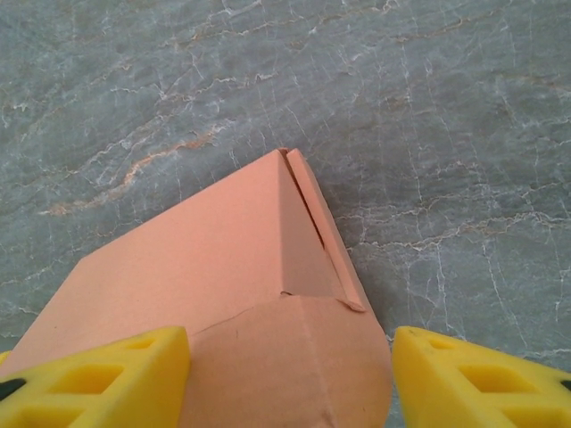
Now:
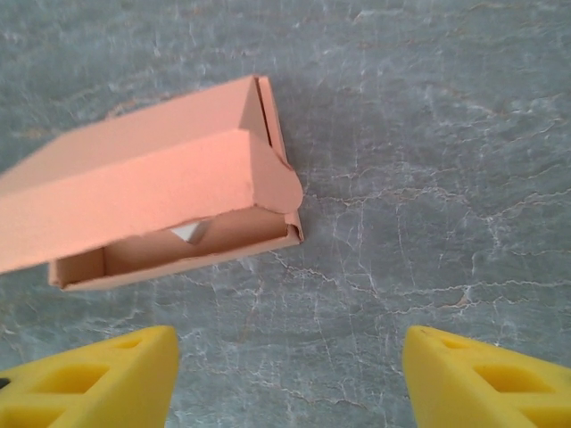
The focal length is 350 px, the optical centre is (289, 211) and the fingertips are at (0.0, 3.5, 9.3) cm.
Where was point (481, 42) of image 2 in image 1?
[563, 2]
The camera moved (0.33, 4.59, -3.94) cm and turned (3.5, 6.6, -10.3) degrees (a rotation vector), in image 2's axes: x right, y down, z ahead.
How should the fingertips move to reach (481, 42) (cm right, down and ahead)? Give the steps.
Match in image 1: (563, 2)
Lens distortion: small
With the camera's turn undone = (563, 2) rotated by (-3.5, -6.6, 10.3) degrees = (523, 88)
Shift in y = 88 − 42 = 46 px
Pixels from centre = 88 − 211 = -123 px
Depth = (focal length × move down − pixels from centre × move ahead) ÷ shift = (350 × 4.59 − (-123) × (-3.94)) ÷ 46 = (1606.5 − 484.62) ÷ 46 = 1121.88 ÷ 46 = 24.4 cm
Right of the camera ≈ 13.6 cm
Down from the camera ≈ -11.9 cm
From the fingertips = (right, down, depth) − fingertips = (13.6, -11.9, 24.4) − (0.0, 3.5, 9.3) = (13.6, -15.4, 15.1) cm
Between the fingers? no
